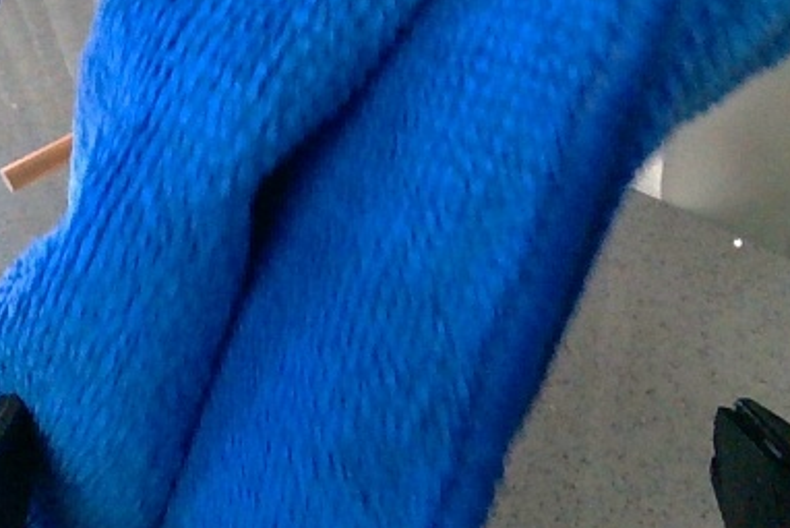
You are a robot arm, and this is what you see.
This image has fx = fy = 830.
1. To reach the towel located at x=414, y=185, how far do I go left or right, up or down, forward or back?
Right: 0.1 inches, then up: 1.4 inches, then back: 0.4 inches.
